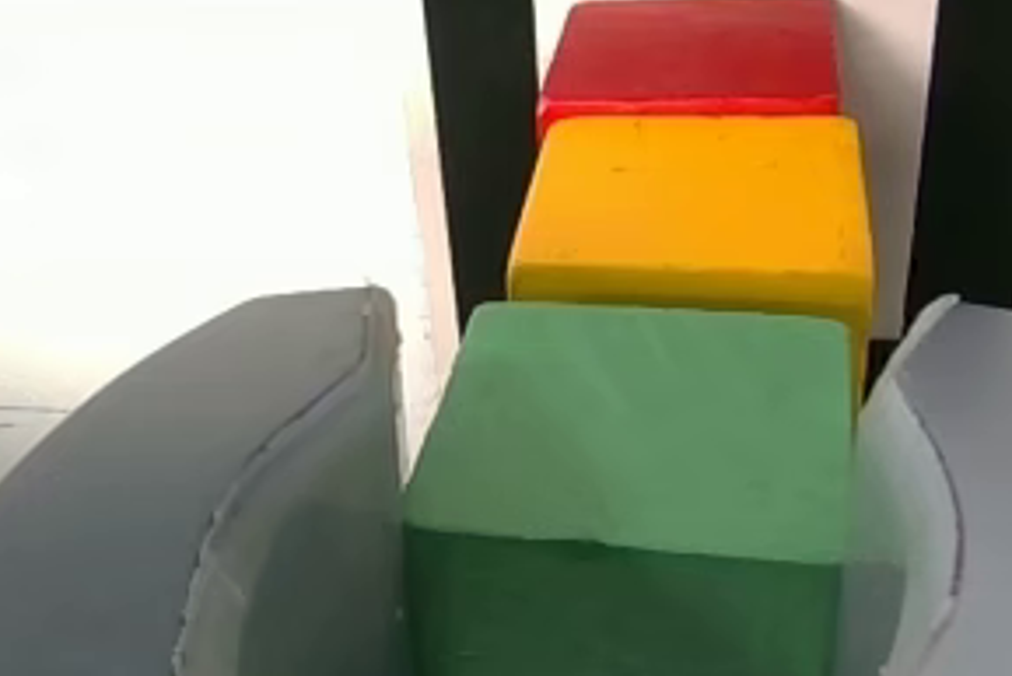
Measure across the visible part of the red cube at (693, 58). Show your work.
Actual size ≈ 4.0 cm
Endpoints: (551, 67), (834, 50)
Apparent size = √((834 - 551)² + (67 - 50)²) = 284 px
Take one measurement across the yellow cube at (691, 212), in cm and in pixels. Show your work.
Actual size ≈ 4.3 cm
Endpoints: (538, 175), (875, 257)
Apparent size = √((875 - 538)² + (257 - 175)²) = 347 px
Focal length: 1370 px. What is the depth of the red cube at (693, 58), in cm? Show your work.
Depth = focal length × actual size / apparent size = 1370 × 4.0 / 284 = 19.3 cm
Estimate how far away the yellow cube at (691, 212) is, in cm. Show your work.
Depth = focal length × actual size / apparent size = 1370 × 4.3 / 347 = 17.0 cm
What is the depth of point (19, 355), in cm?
28.5
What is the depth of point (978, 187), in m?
0.220
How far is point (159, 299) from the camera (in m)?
0.269
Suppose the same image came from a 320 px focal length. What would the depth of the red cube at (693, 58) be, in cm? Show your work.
Depth = focal length × actual size / apparent size = 320 × 4.0 / 284 = 4.5 cm
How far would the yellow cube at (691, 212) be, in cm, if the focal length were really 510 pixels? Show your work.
Depth = focal length × actual size / apparent size = 510 × 4.3 / 347 = 6.3 cm
